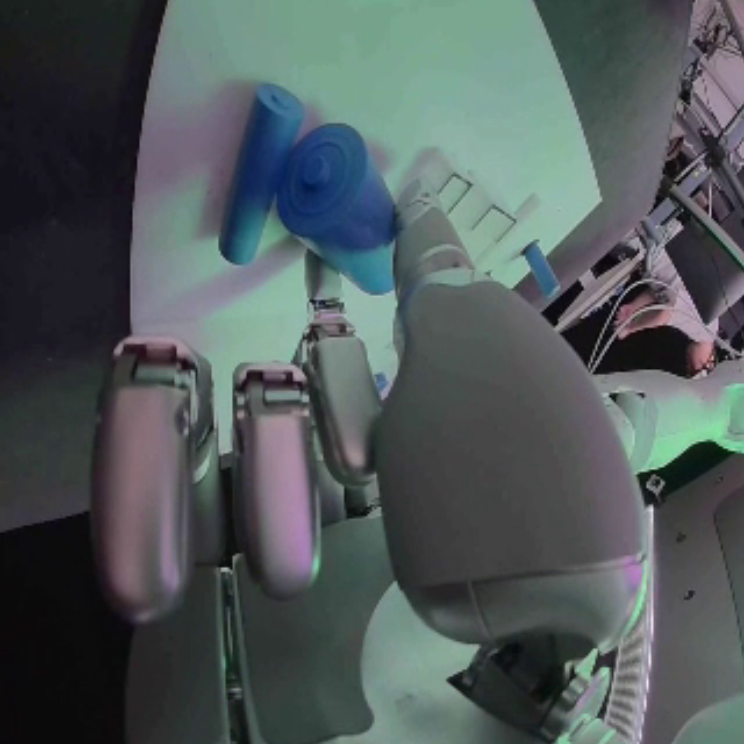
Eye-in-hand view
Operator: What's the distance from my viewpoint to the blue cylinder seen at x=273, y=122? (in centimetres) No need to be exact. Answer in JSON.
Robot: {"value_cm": 7}
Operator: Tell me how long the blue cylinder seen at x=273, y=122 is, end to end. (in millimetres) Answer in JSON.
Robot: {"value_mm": 50}
